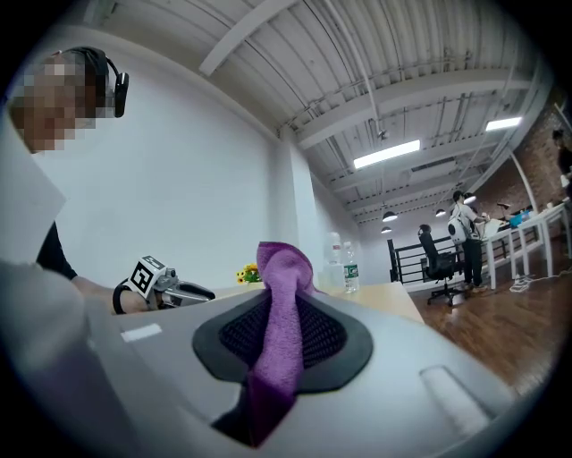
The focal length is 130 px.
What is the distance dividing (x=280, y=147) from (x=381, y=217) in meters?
5.204

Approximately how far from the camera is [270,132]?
1783 millimetres

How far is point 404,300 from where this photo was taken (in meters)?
0.296

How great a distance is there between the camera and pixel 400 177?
3390 millimetres

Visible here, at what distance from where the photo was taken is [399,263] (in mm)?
2524

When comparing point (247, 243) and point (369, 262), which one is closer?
point (247, 243)

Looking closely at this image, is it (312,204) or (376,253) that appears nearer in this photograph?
(312,204)

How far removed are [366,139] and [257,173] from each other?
2607 mm

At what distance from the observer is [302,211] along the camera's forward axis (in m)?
1.579

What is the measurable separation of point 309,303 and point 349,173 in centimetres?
423.7

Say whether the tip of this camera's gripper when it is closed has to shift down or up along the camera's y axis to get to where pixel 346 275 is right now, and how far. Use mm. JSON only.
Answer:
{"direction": "down", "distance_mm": 178}

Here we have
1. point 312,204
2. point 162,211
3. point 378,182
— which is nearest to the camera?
point 162,211

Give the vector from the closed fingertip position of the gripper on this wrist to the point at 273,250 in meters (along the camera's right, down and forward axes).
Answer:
(-0.004, -0.031, 0.008)

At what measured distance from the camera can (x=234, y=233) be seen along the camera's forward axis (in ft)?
3.556

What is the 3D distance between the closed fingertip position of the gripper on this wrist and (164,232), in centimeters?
94.0

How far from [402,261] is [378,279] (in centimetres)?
121.1

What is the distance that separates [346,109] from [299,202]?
1.681 metres

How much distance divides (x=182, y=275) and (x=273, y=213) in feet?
3.589

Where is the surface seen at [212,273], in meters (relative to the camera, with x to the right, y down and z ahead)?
(-0.525, 0.333, 0.845)

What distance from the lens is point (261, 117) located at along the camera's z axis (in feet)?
5.499

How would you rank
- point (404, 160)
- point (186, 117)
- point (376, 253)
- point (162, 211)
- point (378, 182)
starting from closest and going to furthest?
point (162, 211), point (186, 117), point (404, 160), point (378, 182), point (376, 253)

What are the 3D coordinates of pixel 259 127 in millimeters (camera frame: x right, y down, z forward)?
(-401, -1431, 1686)

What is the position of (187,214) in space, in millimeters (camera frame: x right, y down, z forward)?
(-695, -80, 810)

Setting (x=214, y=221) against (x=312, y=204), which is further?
(x=312, y=204)

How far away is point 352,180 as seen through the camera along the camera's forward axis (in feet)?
11.654

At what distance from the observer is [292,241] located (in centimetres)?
139.2

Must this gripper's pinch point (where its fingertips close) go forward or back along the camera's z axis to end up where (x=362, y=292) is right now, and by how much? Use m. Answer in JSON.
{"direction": "forward", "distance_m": 0.389}
